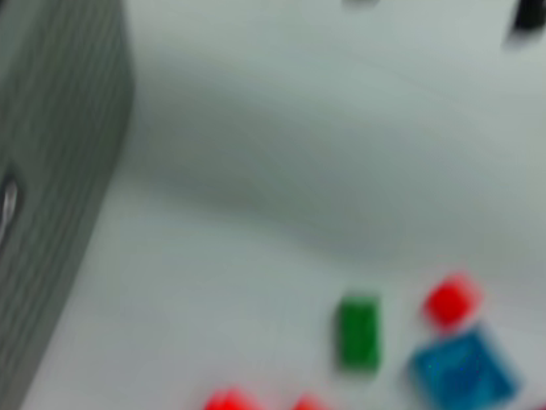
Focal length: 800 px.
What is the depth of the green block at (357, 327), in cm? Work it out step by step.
True span ≈ 3.1 cm
Edges: (356, 295), (359, 370)
Span in the image = √((359 − 356)² + (370 − 295)²) = 75 px
Distance from the camera = focal length × true span ÷ span in the image = 800 × 3.1 ÷ 75 = 33.1 cm
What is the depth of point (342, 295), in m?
0.34
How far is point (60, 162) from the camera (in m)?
0.28
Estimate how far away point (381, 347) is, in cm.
33.0
